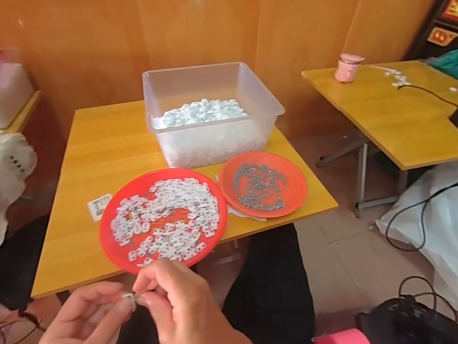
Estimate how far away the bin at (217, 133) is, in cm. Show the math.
Edge pixels: (145, 112), (284, 112)
Physical span ≈ 37.9 cm
Span in pixels = 284 - 145 = 139 px
Focal length ≈ 230 px
Depth = focal length · physical span / span in pixels = 230 · 37.9 / 139 = 62.7 cm
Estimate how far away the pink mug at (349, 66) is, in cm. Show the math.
Edge pixels: (352, 54), (344, 82)
Physical span ≈ 11.6 cm
Span in pixels = √((352 - 344)² + (82 - 54)²) = 29 px
Depth = focal length · physical span / span in pixels = 230 · 11.6 / 29 = 92.0 cm
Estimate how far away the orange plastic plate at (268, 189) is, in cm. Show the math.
Edge pixels: (218, 183), (307, 183)
Physical span ≈ 20.8 cm
Span in pixels = 307 - 218 = 89 px
Depth = focal length · physical span / span in pixels = 230 · 20.8 / 89 = 53.8 cm
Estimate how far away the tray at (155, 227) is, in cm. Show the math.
Edge pixels: (100, 221), (227, 221)
Physical span ≈ 26.9 cm
Span in pixels = 227 - 100 = 127 px
Depth = focal length · physical span / span in pixels = 230 · 26.9 / 127 = 48.7 cm
